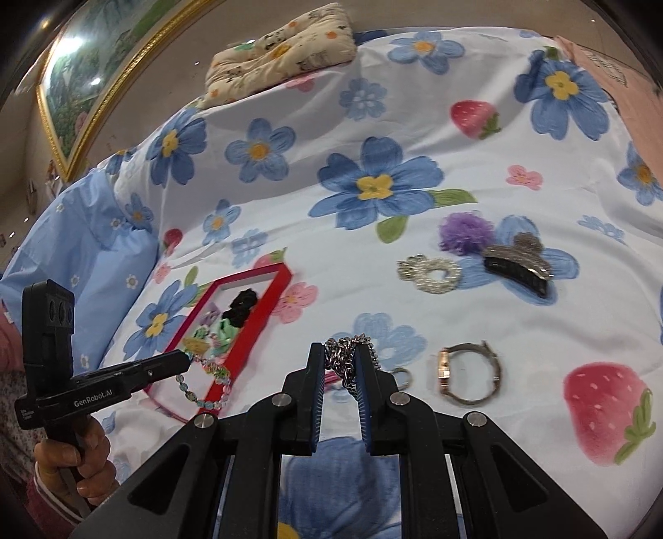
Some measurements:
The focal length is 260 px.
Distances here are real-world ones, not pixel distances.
<question>What's the length of the vector from point column 165, row 360 to point column 405, row 420? Reply in plain English.</question>
<answer>My estimate is 19.7 cm.</answer>
<question>What is the Euclidean distance between point column 421, row 424 and point column 431, row 379? Reply in plain English.</question>
<answer>Roughly 16.0 cm.</answer>
<question>I want to know how far point column 169, row 336 is from point column 523, row 191. Reply in plain English.</question>
<answer>Roughly 74.7 cm in a straight line.</answer>
<question>Distance of point column 421, row 424 from the lens? Reply in plain English.</question>
<answer>6.8 cm.</answer>
<question>what is distance of point column 431, row 379 to the camera
Reply in plain English.</question>
<answer>It's 21.0 cm away.</answer>
<question>So how far away from us is point column 467, row 334 in this picture? Reply in plain English.</question>
<answer>I'd estimate 22.4 cm.</answer>
<question>Depth-wise, point column 523, row 191 or point column 169, row 336: which comes first? Reply in plain English.</question>
<answer>Should be point column 523, row 191.</answer>
